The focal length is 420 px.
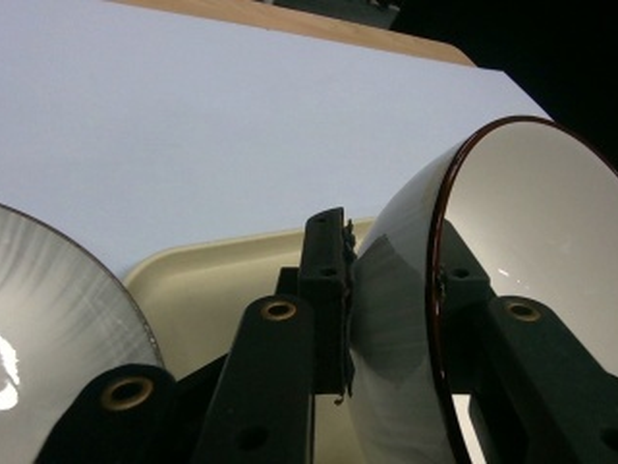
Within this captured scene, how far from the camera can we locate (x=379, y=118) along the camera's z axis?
14.53 inches

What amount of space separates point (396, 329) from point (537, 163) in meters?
0.111

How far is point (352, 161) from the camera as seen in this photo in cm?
31.1

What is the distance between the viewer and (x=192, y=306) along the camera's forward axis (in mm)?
190

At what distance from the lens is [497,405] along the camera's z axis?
65mm

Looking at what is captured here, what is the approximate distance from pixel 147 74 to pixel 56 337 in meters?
0.195

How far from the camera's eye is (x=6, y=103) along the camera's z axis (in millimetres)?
225

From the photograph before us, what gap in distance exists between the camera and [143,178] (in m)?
0.227

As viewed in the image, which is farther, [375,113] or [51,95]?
[375,113]

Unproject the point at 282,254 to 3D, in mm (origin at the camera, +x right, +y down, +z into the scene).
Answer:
(-13, 12, 225)

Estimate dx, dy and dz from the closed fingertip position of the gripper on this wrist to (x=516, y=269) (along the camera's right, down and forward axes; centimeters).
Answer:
(7.2, 0.9, 6.2)

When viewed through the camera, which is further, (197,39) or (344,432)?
(197,39)

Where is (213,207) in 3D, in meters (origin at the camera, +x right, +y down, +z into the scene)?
(-0.052, -0.013, 0.233)

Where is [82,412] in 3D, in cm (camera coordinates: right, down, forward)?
(-2.9, 2.3, 5.6)

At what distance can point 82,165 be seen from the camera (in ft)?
0.714

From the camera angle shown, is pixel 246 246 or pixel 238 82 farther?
pixel 238 82

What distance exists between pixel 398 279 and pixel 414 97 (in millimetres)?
384

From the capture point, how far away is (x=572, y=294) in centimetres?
16.9

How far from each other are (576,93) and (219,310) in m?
1.016

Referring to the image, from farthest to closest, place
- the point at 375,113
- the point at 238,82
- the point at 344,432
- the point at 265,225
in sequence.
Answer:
the point at 375,113
the point at 238,82
the point at 265,225
the point at 344,432

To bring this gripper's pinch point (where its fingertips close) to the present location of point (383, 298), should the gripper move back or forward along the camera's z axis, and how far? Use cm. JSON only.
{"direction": "back", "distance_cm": 2.7}

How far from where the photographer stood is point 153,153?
0.792 feet

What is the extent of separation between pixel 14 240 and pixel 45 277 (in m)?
0.017

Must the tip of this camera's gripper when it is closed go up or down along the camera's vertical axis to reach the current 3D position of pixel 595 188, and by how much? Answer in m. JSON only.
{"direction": "up", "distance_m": 0.025}

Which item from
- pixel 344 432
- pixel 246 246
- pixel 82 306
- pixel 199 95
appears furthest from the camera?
pixel 199 95

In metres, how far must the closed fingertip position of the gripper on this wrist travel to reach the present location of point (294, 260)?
0.117
